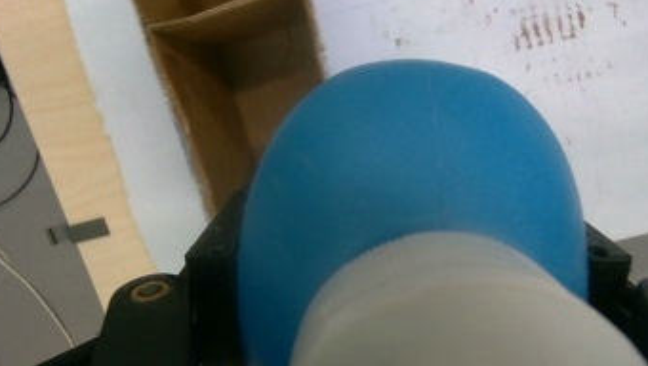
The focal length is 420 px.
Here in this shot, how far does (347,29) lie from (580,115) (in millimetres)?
250

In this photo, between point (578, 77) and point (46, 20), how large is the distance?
1.779 feet

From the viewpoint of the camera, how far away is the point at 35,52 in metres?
0.445

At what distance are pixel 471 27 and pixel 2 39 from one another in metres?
0.478

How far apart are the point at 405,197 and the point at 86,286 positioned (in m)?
1.404

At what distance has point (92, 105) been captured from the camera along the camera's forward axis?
1.482 ft

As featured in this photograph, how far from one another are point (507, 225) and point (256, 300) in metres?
0.052

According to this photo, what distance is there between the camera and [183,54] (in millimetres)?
305

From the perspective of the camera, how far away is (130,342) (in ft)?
0.229

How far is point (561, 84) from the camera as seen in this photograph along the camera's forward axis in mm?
399

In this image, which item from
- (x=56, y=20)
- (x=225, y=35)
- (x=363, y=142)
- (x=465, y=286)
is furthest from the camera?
(x=56, y=20)

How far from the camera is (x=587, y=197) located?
42.1cm

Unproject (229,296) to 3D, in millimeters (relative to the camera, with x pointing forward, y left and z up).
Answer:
(92, 20, -25)

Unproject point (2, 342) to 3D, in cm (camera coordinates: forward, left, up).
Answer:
(129.4, 96.4, -48.0)

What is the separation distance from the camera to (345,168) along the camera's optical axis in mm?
81

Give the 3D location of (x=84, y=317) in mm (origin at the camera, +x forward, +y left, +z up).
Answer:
(1270, 713, -402)

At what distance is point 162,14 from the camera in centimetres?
28.6

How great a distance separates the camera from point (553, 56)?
1.293ft

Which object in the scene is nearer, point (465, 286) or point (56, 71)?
point (465, 286)

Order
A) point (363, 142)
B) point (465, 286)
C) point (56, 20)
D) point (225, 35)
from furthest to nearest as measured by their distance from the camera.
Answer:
point (56, 20) → point (225, 35) → point (363, 142) → point (465, 286)

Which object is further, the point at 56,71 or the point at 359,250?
the point at 56,71

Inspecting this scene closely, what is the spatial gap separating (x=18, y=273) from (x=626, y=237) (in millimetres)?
1487

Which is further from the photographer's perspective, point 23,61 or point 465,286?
point 23,61
